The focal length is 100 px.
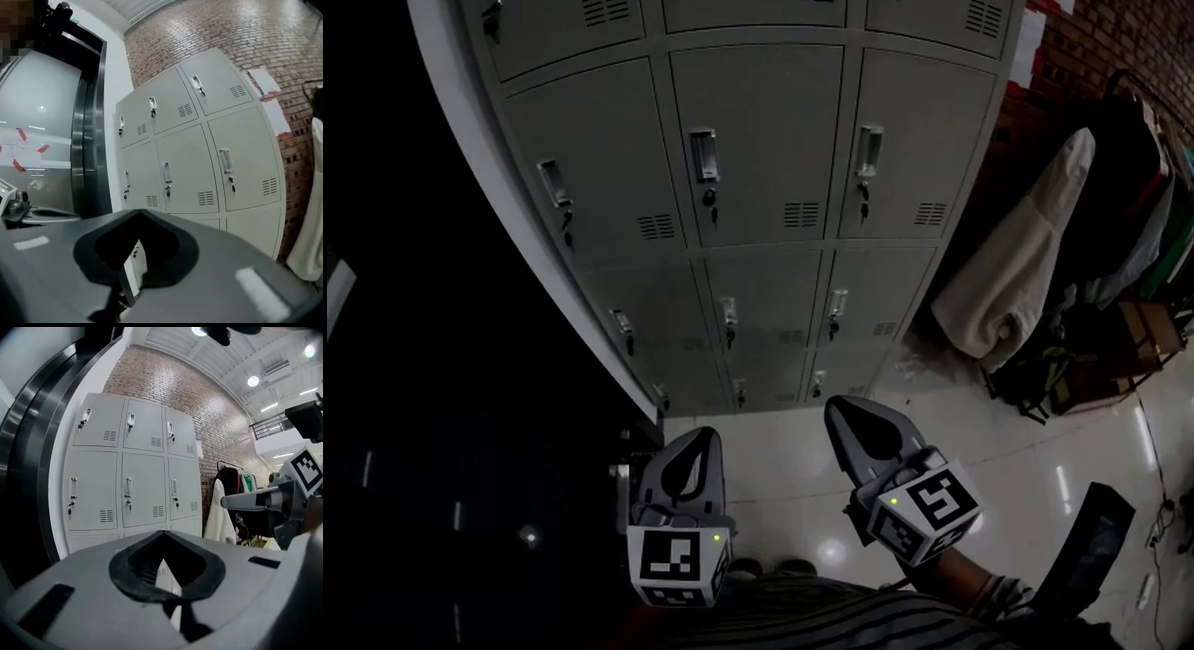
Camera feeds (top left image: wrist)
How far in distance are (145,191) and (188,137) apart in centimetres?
38.5

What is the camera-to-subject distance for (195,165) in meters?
0.484

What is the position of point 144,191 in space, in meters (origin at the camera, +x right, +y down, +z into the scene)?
(-0.096, 0.178, 0.596)

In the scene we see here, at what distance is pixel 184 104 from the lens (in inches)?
20.41

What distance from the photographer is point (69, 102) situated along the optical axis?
1.922 feet

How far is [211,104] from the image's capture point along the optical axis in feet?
1.506

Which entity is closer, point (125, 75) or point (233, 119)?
point (233, 119)

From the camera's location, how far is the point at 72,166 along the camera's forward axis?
0.561m

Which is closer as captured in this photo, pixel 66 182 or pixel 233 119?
pixel 233 119

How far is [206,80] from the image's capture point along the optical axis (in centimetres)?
46.5

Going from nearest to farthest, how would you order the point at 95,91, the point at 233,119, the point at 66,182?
the point at 233,119 → the point at 66,182 → the point at 95,91

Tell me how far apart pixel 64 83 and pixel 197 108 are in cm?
113.7

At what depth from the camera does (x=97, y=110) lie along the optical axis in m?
0.620

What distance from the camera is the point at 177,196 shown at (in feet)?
1.679

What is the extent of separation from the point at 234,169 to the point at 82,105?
1175 mm

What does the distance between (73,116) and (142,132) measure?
0.611m

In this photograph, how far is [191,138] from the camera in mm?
497

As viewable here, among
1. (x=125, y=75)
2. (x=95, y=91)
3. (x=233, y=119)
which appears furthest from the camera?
(x=125, y=75)

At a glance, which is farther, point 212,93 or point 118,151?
point 118,151

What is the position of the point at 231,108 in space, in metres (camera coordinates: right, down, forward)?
(0.337, -0.239, 0.415)

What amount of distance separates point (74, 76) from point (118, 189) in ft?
3.959

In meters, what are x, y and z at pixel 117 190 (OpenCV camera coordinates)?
(-0.304, 0.208, 0.666)

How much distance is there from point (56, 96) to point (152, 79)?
79.9 cm
